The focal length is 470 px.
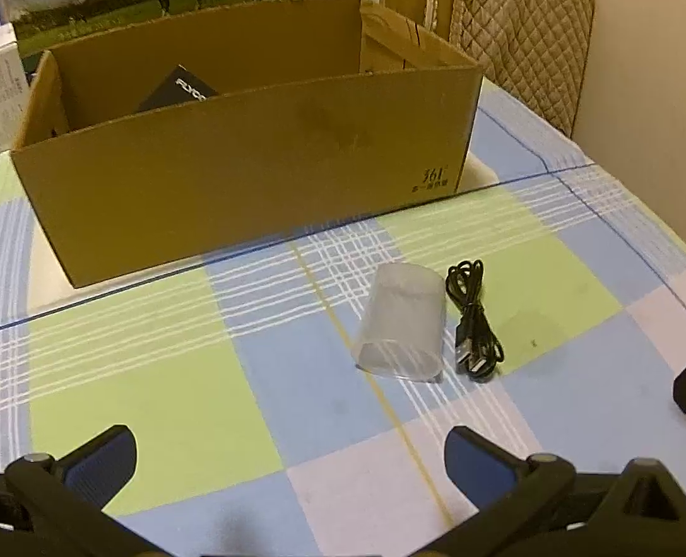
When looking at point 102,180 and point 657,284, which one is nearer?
point 102,180

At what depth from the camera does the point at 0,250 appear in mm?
331

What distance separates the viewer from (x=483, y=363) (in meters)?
0.267

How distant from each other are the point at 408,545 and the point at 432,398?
90mm

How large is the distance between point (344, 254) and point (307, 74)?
244 millimetres

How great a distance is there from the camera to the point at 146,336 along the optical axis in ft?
0.948

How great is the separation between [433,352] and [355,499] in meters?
0.096

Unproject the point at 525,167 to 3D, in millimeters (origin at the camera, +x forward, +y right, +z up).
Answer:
(451, 188, 115)

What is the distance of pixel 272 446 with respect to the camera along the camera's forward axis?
0.798 ft

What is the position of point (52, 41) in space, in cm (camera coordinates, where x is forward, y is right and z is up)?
(37.7, -29.1, 25.7)

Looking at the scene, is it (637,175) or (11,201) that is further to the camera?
(637,175)

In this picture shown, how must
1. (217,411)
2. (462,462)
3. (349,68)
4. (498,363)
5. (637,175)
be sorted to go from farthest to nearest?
(637,175)
(349,68)
(498,363)
(217,411)
(462,462)

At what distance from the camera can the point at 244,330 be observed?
0.298 metres

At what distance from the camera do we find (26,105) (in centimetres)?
25.7

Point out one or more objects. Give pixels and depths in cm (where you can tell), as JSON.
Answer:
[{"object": "checked tablecloth", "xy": [193, 414], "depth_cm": 25.3}, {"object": "coiled black USB cable", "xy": [475, 320]}, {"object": "open cardboard box", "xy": [242, 168], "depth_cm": 29.7}, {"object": "clear plastic cup", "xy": [400, 326]}]

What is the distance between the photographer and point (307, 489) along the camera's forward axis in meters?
0.226

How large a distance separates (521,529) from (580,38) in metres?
1.046

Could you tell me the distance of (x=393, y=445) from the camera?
247 mm
